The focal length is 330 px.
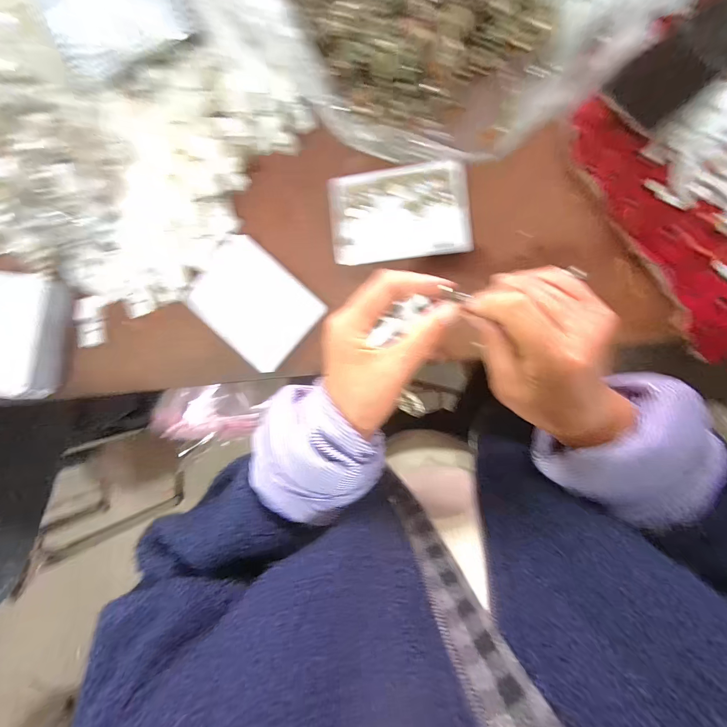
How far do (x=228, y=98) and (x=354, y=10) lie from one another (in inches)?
5.92

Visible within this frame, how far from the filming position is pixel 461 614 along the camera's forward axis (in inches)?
8.18

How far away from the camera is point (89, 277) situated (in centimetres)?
40.3

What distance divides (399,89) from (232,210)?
0.706ft

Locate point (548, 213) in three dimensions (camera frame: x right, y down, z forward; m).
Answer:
(0.188, -0.152, 0.338)

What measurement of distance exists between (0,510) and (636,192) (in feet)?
3.46

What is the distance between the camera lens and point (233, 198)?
0.37m

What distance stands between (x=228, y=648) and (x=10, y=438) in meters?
0.74

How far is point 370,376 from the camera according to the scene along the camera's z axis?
234mm

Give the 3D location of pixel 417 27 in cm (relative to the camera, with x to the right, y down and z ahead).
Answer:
(4.9, -30.5, 30.3)

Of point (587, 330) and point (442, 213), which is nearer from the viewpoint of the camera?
point (587, 330)

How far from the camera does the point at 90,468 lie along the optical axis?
114.8cm

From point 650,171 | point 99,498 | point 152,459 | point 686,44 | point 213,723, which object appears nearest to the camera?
point 213,723

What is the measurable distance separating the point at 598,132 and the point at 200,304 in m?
0.45

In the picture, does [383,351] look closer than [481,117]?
Yes

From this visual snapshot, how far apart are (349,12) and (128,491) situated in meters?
1.56

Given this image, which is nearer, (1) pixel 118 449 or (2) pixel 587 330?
(2) pixel 587 330

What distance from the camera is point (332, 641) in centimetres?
18.3

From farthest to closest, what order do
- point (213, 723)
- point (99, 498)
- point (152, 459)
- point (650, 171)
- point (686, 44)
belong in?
point (152, 459) → point (99, 498) → point (686, 44) → point (650, 171) → point (213, 723)

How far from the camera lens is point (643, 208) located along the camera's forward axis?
32.3 centimetres

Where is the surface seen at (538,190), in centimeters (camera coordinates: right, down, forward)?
(17.8, -17.6, 34.0)

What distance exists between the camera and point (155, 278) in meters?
0.38

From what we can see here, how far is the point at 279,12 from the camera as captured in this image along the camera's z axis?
314 millimetres
